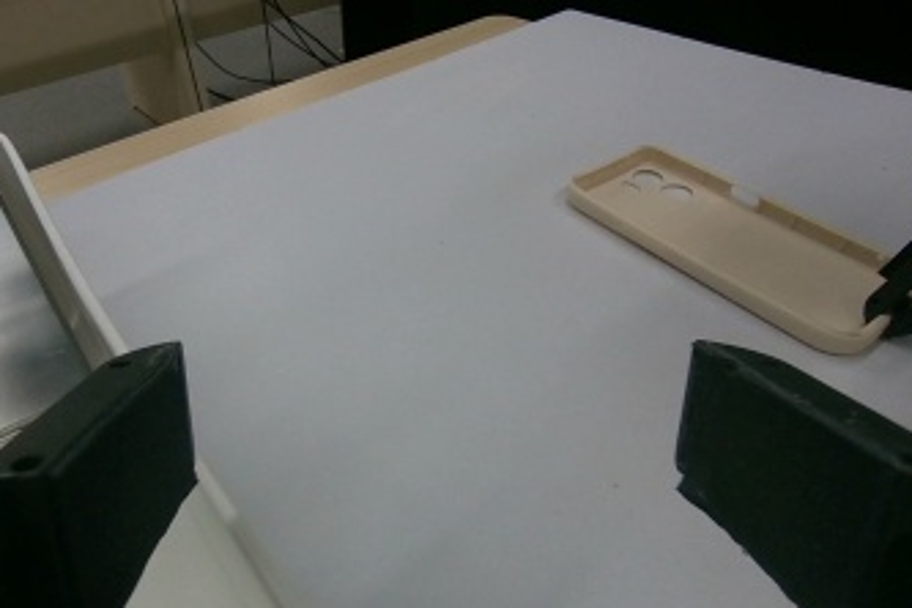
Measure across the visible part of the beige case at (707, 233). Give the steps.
Physical size ≈ 17.0 cm
Edge pixels: (582, 173), (888, 320)
Size in pixels = √((888 - 582)² + (320 - 173)²) = 339 px
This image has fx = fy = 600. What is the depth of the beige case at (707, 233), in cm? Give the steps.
Distance from the camera = focal length × physical size / size in pixels = 600 × 17.0 / 339 = 30.1 cm
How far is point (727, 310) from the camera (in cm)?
28.4
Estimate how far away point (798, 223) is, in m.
0.32
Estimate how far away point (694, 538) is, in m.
0.20
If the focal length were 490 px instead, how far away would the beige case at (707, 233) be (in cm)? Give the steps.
Distance from the camera = focal length × physical size / size in pixels = 490 × 17.0 / 339 = 24.6 cm
